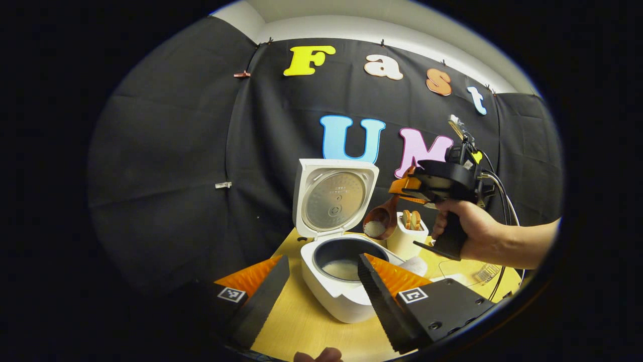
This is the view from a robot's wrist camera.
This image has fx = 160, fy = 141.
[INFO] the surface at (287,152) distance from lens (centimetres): 81.0
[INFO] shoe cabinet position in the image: shoe cabinet not found
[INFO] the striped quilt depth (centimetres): not in view
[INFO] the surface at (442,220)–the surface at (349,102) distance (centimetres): 77.6
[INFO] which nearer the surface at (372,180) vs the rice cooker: rice cooker
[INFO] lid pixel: (335,198)
